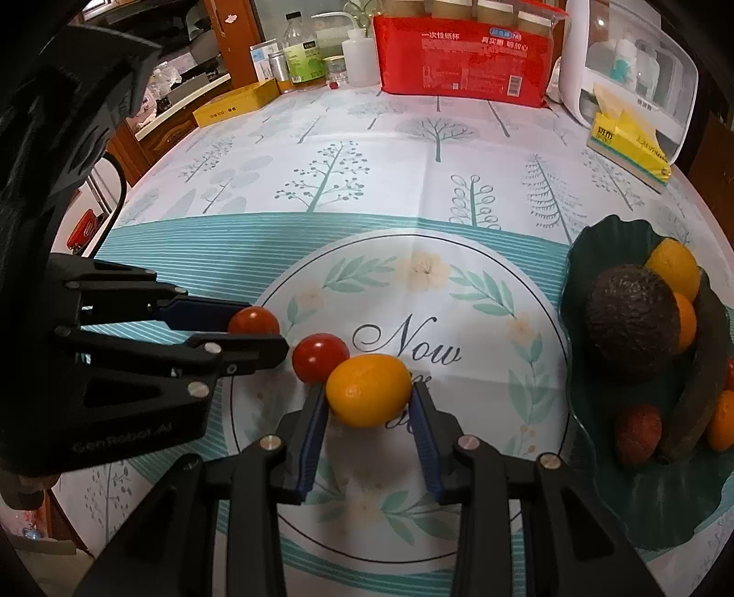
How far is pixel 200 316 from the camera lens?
129 millimetres

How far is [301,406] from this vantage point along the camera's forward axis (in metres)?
0.14

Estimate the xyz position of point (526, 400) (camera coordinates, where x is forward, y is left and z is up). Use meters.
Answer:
(0.123, -0.081, -0.043)

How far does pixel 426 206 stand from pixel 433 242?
0.04 m

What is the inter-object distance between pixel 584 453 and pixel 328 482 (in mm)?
135

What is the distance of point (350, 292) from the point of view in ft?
0.55

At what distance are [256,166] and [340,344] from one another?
25.8cm

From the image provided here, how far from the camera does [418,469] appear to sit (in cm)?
11.5

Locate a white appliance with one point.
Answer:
(629, 60)

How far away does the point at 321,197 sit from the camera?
218 millimetres

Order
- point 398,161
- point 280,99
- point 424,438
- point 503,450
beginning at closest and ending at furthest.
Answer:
1. point 424,438
2. point 503,450
3. point 398,161
4. point 280,99

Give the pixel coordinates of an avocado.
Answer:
(631, 322)

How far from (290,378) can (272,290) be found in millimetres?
63

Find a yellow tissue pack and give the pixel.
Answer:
(629, 152)

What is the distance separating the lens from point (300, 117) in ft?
1.11

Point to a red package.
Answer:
(464, 60)

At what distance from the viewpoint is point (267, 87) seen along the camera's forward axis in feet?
1.35

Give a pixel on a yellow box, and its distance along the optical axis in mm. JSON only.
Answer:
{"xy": [239, 104], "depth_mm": 402}

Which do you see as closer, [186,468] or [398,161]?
[186,468]

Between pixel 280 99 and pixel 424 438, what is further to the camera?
pixel 280 99

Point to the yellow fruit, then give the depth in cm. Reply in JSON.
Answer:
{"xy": [369, 389], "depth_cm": 10.6}

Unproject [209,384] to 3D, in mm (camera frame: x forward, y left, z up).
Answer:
(82, 54, -23)

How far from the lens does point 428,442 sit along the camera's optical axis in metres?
0.08
